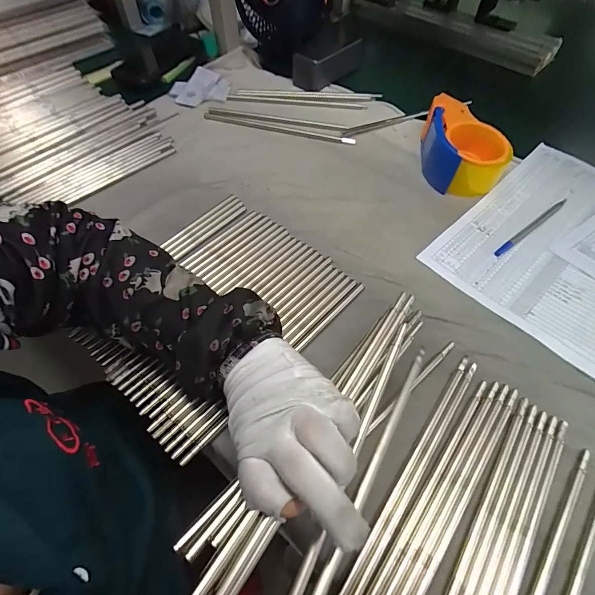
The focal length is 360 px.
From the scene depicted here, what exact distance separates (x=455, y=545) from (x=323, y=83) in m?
0.664

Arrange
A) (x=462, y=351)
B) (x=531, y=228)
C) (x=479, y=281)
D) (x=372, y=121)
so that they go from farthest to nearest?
(x=372, y=121), (x=531, y=228), (x=479, y=281), (x=462, y=351)

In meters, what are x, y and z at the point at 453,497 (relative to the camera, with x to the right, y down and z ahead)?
(0.118, 0.151, 0.271)

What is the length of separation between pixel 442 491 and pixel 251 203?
36.9 centimetres

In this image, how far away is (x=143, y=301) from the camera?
0.263 meters

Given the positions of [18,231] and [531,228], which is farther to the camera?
[531,228]

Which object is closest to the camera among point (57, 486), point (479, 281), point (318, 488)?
point (318, 488)

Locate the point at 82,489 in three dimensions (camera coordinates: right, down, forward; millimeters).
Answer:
(-138, 123, 229)

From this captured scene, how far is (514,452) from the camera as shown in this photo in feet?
0.947

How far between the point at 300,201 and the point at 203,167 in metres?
0.149

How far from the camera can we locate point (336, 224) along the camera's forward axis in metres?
0.437

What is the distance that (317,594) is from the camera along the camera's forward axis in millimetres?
201

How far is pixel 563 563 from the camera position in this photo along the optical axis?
0.822 ft

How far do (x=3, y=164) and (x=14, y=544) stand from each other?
50.1cm

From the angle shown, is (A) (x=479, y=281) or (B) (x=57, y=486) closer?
(B) (x=57, y=486)

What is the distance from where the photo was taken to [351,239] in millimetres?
418

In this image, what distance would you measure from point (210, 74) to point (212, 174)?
0.266 metres

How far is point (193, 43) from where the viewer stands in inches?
28.02

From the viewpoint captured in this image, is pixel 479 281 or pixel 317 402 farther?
pixel 479 281

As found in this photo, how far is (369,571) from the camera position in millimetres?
244

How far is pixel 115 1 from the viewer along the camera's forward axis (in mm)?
772

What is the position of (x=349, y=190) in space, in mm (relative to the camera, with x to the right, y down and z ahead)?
(69, -141, 468)

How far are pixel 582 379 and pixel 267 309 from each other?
296 mm
